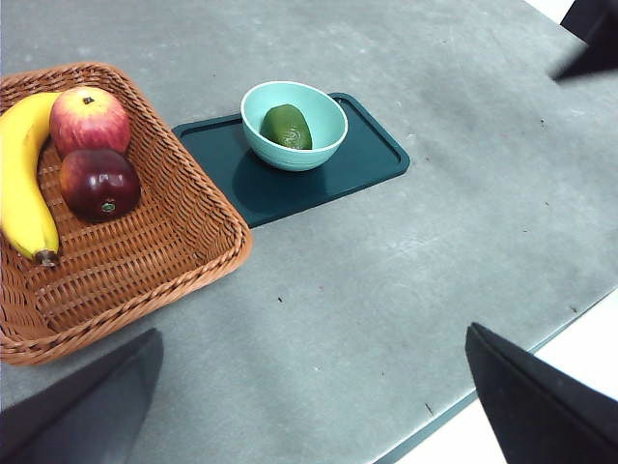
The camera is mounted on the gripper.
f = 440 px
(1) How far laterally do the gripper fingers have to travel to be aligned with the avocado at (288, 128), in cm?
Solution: left 3.2 cm
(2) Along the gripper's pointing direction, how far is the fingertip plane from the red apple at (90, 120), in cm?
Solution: 29.5 cm
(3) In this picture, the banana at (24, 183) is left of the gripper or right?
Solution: left
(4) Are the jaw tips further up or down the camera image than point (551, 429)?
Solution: up
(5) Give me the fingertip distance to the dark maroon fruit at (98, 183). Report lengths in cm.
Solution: 31.2 cm
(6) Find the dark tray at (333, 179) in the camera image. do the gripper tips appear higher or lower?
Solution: lower
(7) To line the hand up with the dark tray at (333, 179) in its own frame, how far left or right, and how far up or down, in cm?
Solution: right 1.9 cm; down 5.0 cm
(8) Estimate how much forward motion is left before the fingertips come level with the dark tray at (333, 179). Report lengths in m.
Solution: 0.396 m
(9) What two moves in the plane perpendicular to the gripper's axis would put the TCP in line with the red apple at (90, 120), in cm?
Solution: left 20.1 cm; up 2.7 cm
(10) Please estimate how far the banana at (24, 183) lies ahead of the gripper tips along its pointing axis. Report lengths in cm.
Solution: 25.3 cm
